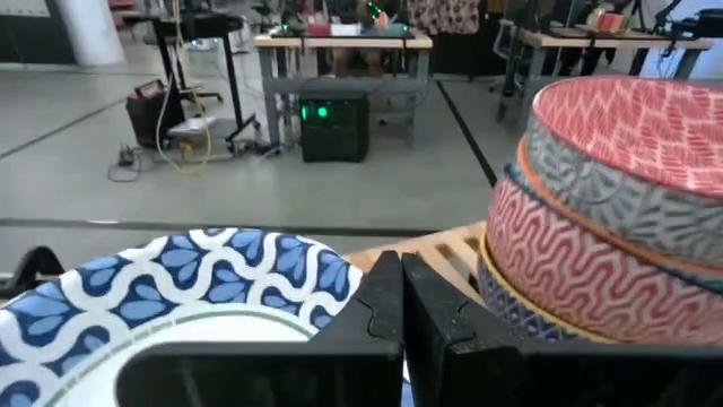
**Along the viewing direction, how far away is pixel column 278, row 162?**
Maybe 2.99 metres.

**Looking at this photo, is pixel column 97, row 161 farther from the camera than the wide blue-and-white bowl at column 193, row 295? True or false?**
true

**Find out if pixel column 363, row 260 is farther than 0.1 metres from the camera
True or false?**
true

